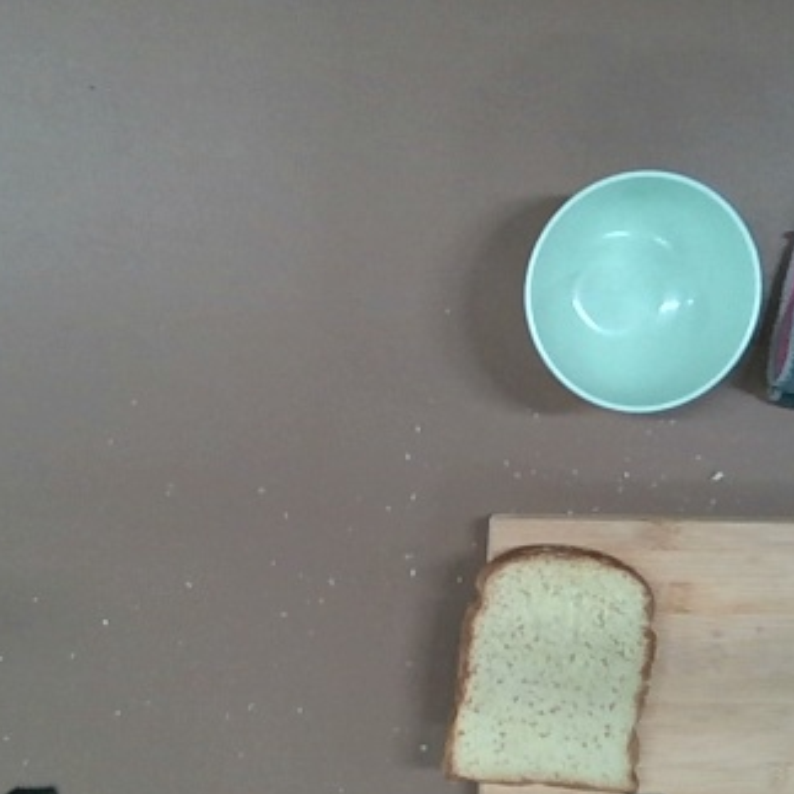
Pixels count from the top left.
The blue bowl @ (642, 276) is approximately 117 mm in width.
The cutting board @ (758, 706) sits 561 mm from the camera.
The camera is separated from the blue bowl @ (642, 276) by 514 mm.
